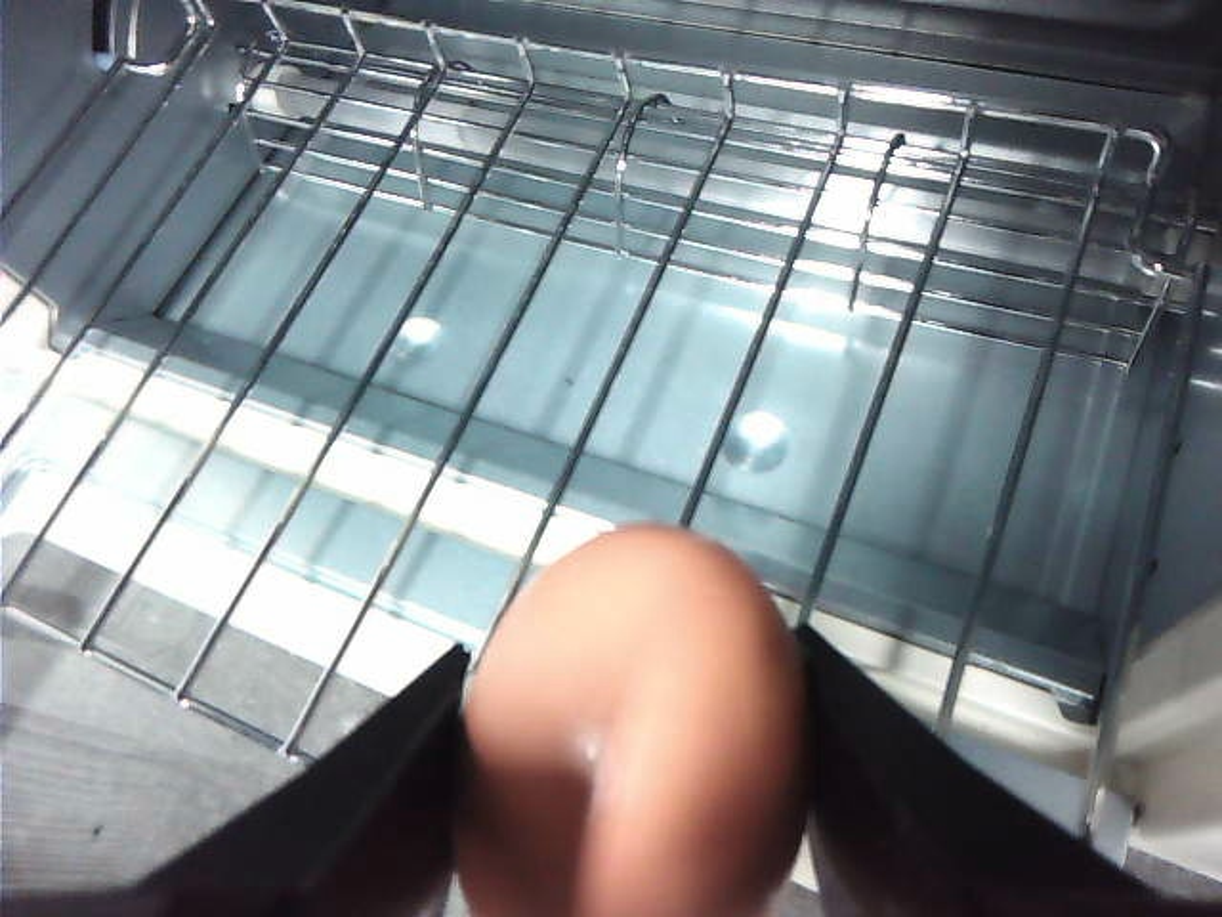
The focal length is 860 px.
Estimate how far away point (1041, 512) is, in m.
0.201
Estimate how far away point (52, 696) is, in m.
0.234
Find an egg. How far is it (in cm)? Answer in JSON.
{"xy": [634, 705], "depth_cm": 8.3}
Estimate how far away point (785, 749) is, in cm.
8.8
